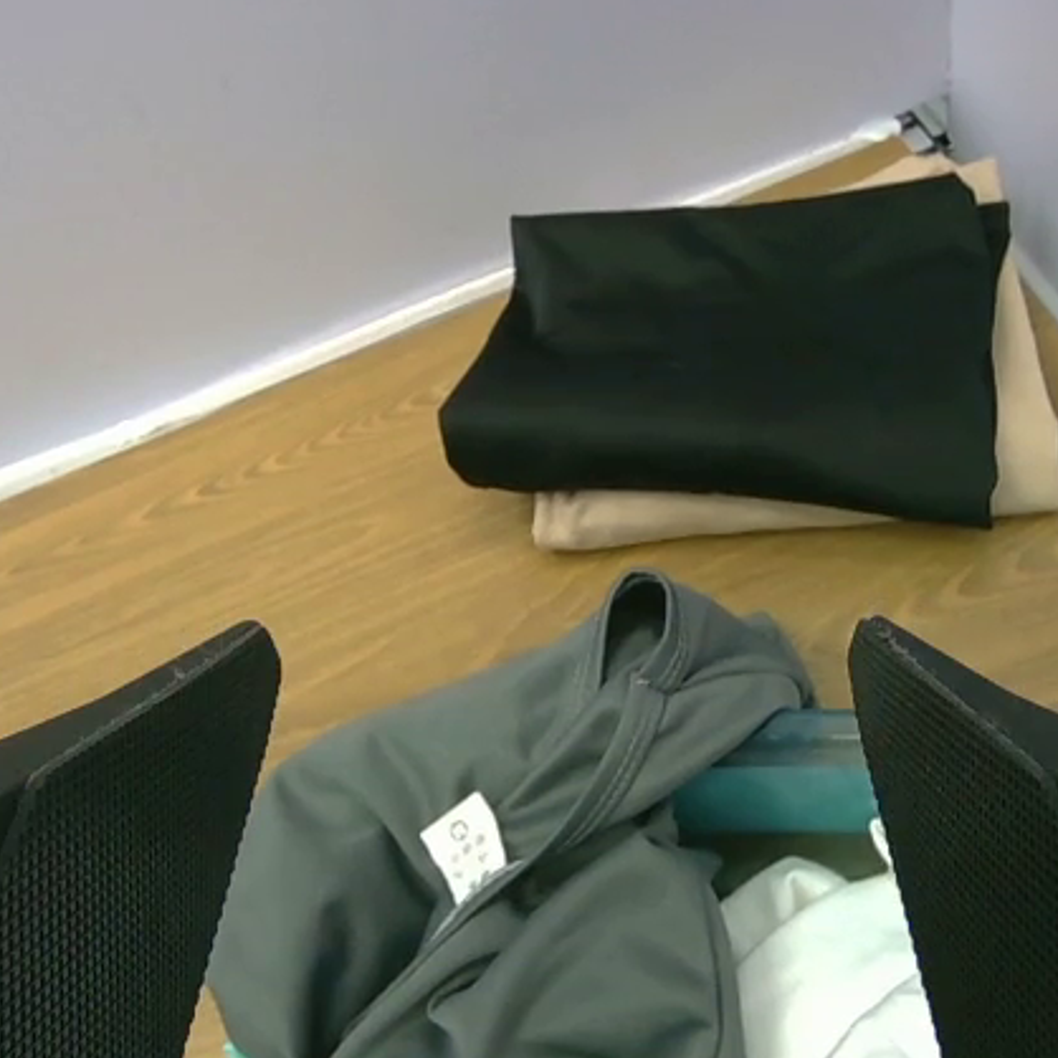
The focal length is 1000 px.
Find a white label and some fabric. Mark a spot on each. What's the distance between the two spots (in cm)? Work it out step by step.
White label: pixel (464, 841), depth ≈ 31.7 cm
Fabric: pixel (788, 353), depth ≈ 44.9 cm
Difference across the image ≈ 21.9 cm
Depth difference = 44.9 - 31.7 = 13.2 cm
Total distance = sqrt(difference across the image^2 + depth difference^2) = sqrt(21.9^2 + 13.2^2) = 25.6 cm
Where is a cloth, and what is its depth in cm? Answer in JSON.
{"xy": [575, 517], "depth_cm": 46.0}
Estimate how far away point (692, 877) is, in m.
0.299
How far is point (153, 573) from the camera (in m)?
0.556
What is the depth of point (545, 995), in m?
0.278
